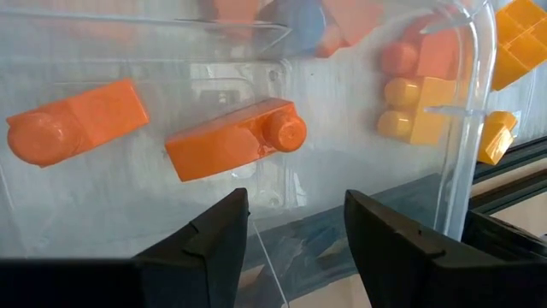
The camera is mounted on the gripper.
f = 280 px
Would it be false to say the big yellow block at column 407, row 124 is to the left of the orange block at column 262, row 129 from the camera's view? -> Yes.
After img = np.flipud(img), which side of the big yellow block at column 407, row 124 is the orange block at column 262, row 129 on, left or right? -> Left.
